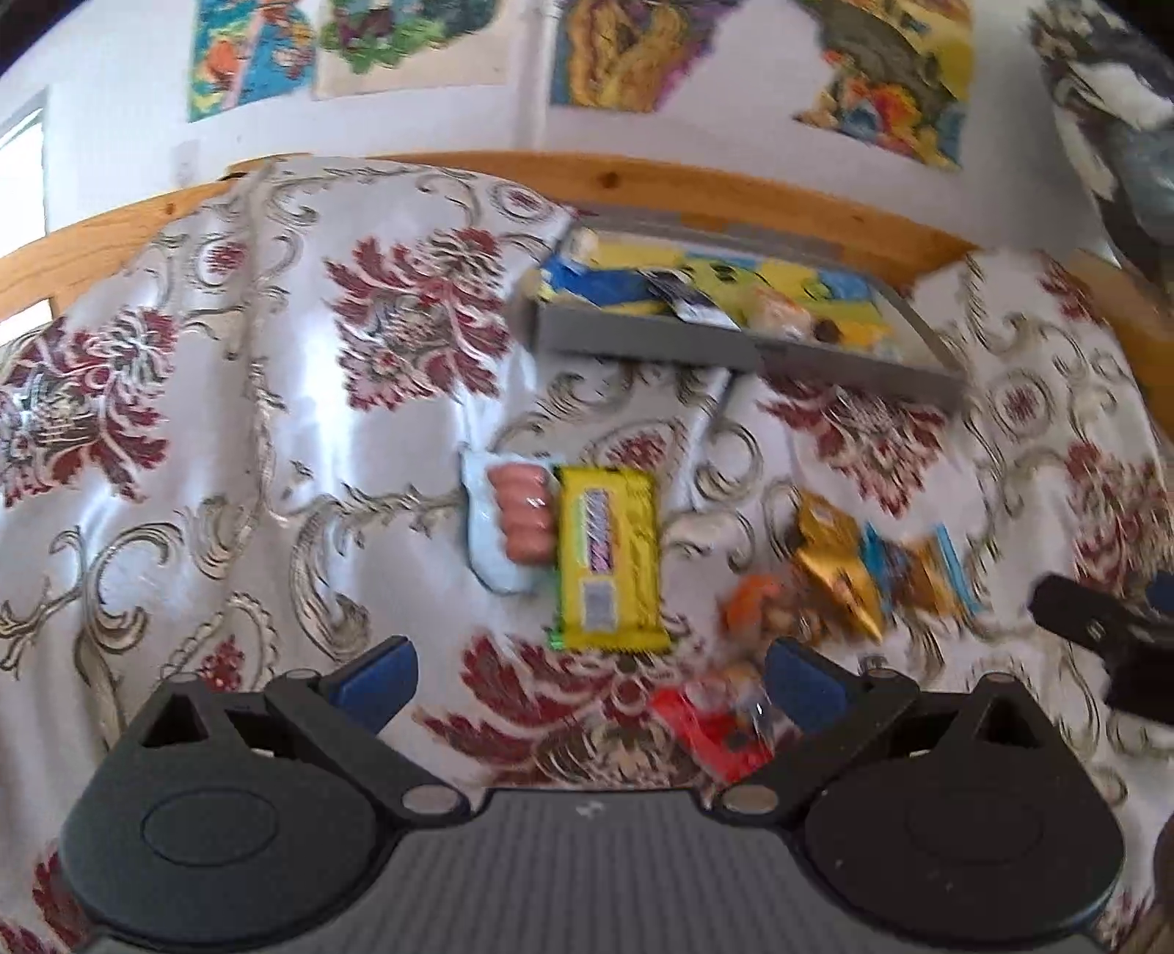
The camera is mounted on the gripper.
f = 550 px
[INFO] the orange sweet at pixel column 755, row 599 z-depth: 27cm
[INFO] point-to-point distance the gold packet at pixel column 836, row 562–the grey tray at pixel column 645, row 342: 21cm
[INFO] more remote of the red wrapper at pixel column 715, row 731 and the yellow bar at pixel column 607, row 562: the yellow bar
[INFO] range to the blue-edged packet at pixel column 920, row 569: 30cm
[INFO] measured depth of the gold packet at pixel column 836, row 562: 26cm
